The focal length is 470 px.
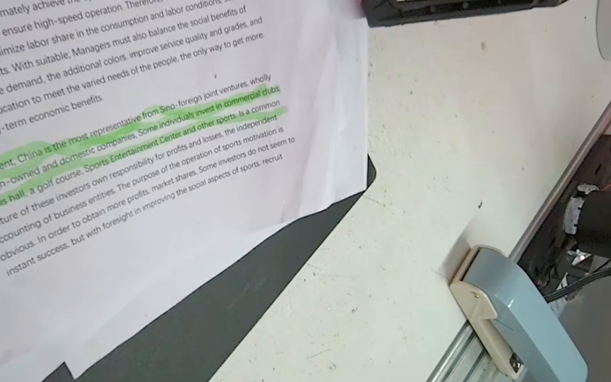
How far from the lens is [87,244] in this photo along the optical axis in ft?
0.675

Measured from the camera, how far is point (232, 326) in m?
0.266

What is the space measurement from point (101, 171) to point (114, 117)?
0.92 inches

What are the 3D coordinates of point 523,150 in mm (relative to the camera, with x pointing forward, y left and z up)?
(452, -197, 36)

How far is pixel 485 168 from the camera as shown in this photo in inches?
16.34

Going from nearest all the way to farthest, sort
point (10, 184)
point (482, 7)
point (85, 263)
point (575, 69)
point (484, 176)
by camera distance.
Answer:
point (10, 184)
point (85, 263)
point (482, 7)
point (484, 176)
point (575, 69)

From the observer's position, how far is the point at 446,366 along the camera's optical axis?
0.423 m

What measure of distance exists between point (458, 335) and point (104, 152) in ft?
1.122

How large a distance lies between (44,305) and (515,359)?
41.8 cm

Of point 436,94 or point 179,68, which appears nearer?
point 179,68

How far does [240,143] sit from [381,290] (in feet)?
0.532

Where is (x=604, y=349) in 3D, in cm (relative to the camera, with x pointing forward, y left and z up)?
(66.0, -38.8, -19.4)

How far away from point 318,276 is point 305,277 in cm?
1.1

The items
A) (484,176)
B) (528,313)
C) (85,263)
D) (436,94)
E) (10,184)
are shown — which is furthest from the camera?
(484,176)

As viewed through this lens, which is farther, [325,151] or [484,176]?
[484,176]

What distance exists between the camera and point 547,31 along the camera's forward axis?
448mm

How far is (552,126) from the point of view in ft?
1.585

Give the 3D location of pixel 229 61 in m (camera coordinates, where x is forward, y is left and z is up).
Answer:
(0.240, 0.040, 0.063)

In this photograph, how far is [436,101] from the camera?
0.358 m

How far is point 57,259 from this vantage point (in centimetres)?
19.8

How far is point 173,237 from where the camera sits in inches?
9.18

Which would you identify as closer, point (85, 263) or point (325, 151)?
point (85, 263)

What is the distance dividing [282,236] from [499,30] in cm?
25.3
